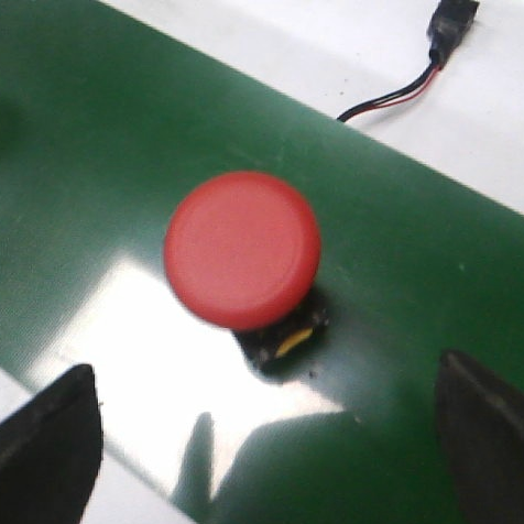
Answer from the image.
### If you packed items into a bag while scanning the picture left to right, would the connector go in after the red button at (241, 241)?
yes

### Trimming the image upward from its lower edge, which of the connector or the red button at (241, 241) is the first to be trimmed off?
the red button

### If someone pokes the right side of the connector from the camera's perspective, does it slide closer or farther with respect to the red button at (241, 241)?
closer

